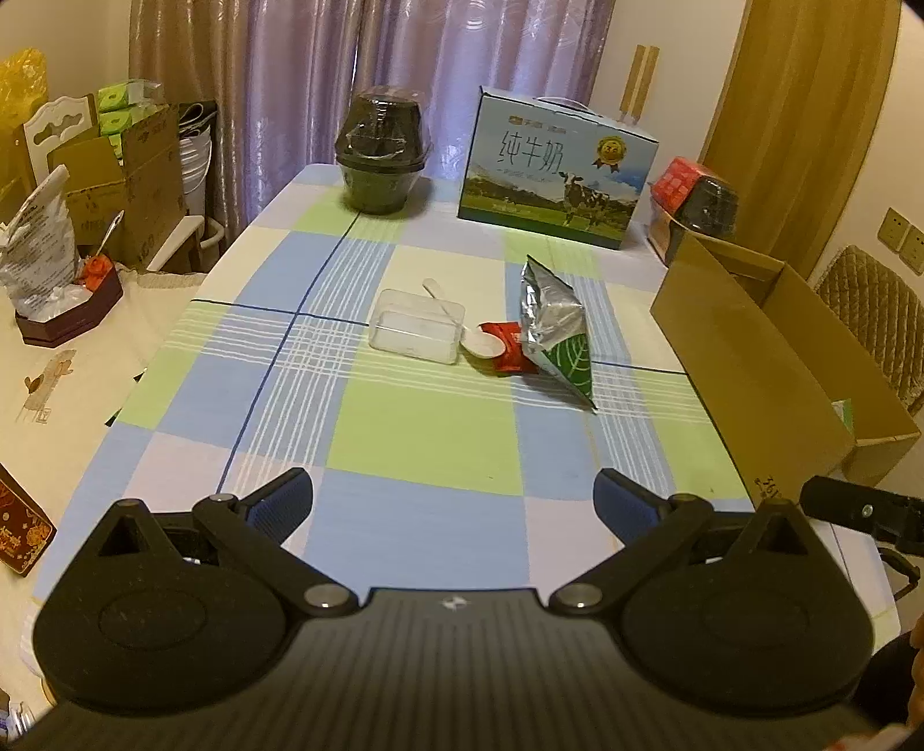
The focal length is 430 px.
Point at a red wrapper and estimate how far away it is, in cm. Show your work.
Position in the image: (512, 345)
Edges: (497, 322), (515, 374)
Size in pixels = √((515 − 497)² + (374 − 322)²) = 55 px
Physical size ≈ 5.5 cm
Distance from the camera = focal length × physical size / size in pixels = 430 × 5.5 / 55 = 43.0 cm
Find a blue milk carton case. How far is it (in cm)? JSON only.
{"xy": [558, 168], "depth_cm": 57.4}
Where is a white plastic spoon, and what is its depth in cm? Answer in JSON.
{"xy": [439, 296], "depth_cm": 47.9}
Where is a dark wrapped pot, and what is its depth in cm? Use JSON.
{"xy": [383, 156], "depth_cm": 52.0}
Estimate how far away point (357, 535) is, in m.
0.264
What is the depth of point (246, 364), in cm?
35.6
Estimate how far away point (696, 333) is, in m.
0.443
